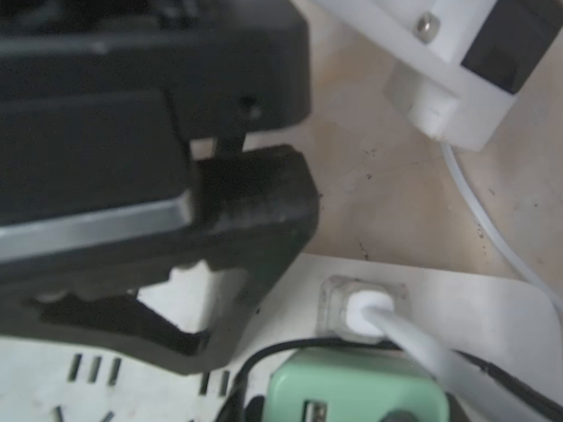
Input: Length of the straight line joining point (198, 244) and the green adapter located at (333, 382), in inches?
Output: roughly 1.6 inches
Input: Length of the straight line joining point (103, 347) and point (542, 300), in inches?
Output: roughly 6.0 inches
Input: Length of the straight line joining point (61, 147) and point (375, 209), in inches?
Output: roughly 5.0 inches
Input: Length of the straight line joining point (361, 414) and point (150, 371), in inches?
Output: roughly 3.1 inches
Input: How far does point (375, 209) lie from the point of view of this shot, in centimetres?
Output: roughly 15.8 centimetres
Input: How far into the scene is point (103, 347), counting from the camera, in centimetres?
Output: roughly 9.5 centimetres
